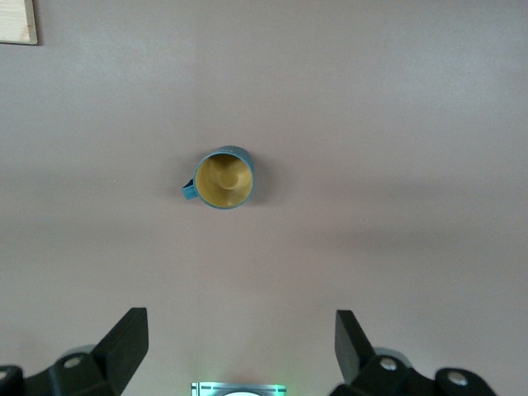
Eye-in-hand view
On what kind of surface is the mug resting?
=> A plain, pale, smooth surface
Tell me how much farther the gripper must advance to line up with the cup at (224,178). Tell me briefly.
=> The approach depth from the fingertips to the cup at (224,178) is about 14.9 in.
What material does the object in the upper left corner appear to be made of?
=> It appears to be made of light-coloured wood.
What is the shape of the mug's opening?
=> Round
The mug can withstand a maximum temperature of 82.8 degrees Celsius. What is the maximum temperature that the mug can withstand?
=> The mug can withstand a maximum temperature of 82.8 degrees Celsius.
